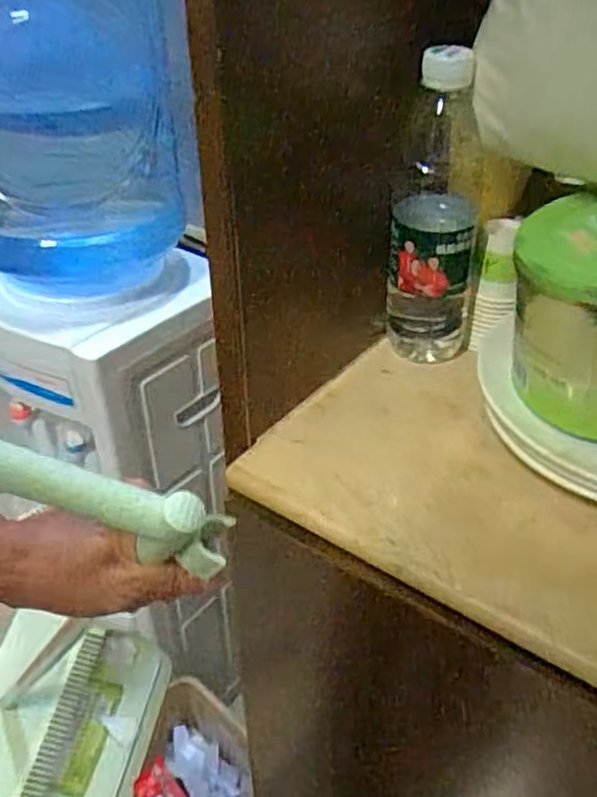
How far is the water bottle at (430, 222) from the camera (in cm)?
52.0
